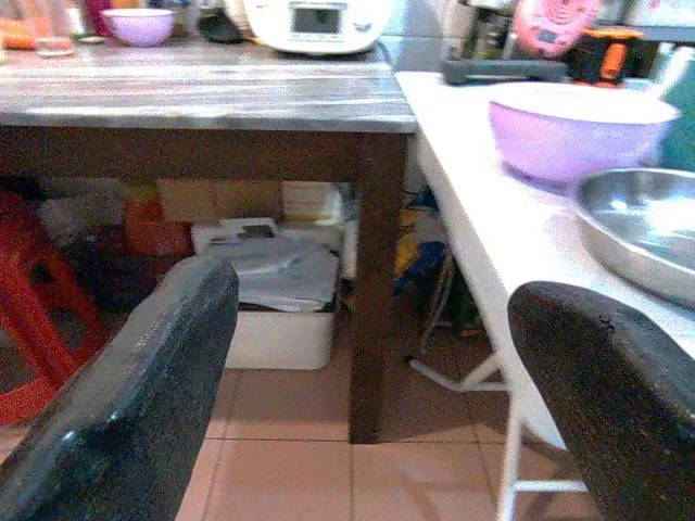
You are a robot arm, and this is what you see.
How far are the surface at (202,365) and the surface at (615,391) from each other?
The estimated distance from the surface at (615,391) to the surface at (202,365) is 6.9 centimetres.

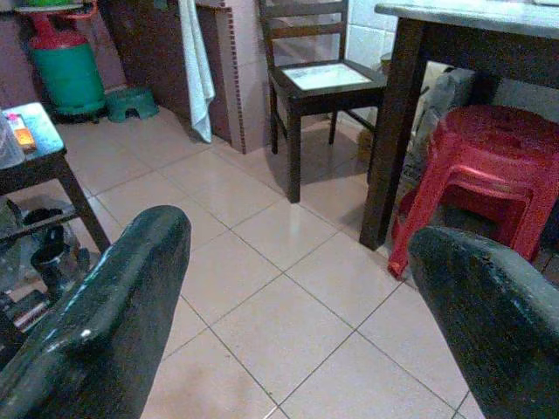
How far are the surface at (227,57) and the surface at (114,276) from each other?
The estimated distance from the surface at (114,276) to the surface at (227,57) is 144.0 centimetres.

